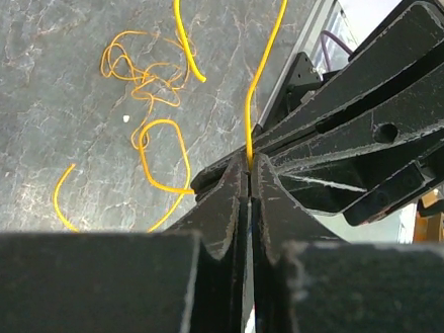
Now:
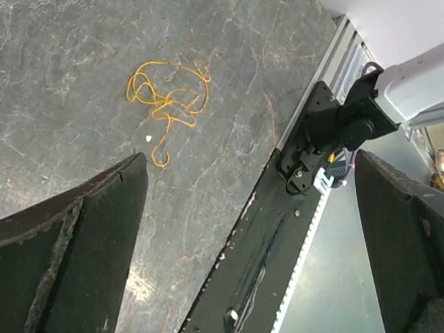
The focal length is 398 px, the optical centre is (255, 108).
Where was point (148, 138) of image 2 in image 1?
[125, 118]
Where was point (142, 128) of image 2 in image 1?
[118, 107]
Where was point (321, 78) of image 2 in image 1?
[302, 48]
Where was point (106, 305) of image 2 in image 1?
on the gripper
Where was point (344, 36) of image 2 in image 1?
[325, 4]
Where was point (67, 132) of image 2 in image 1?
[33, 114]
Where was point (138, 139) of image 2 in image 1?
[114, 119]
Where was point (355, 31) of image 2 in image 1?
out of view
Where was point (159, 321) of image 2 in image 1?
hidden
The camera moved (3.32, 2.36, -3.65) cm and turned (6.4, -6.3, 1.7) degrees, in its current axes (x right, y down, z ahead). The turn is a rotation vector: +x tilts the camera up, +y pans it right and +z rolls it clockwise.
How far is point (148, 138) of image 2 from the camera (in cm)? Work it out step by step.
Same point in image 1: (125, 118)
Lens distortion: small
Corrected for the turn = (125, 118) rotated by (-6.4, 6.3, -1.7) degrees = (172, 165)
Parallax in y = 165 - 138 = 27 px
Pixels from centre = 165 - 108 = 57 px
Depth = (focal length * move down - pixels from centre * move ahead) / parallax = (398 * 2.36 - 57 * (-3.65)) / 27 = (939.28 - (-208.05)) / 27 = 1147.33 / 27 = 42.5 cm
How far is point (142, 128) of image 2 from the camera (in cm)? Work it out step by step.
Same point in image 1: (118, 107)
Lens distortion: small
Corrected for the turn = (118, 107) rotated by (-6.4, 6.3, -1.7) degrees = (165, 154)
Parallax in y = 154 - 128 = 26 px
Pixels from centre = 154 - 108 = 46 px
Depth = (focal length * move down - pixels from centre * move ahead) / parallax = (398 * 2.36 - 46 * (-3.65)) / 26 = (939.28 - (-167.9)) / 26 = 1107.18 / 26 = 42.6 cm
